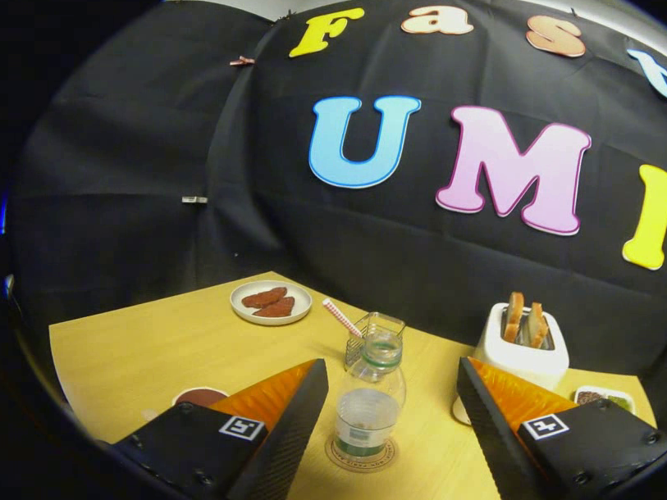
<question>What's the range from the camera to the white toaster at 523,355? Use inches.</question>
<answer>9.1 inches.</answer>
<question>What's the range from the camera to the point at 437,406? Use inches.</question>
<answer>12.1 inches.</answer>
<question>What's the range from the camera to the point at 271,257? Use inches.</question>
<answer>36.0 inches.</answer>
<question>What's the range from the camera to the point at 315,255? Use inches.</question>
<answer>31.4 inches.</answer>
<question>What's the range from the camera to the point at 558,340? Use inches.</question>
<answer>9.5 inches.</answer>
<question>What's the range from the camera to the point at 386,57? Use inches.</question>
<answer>23.0 inches.</answer>
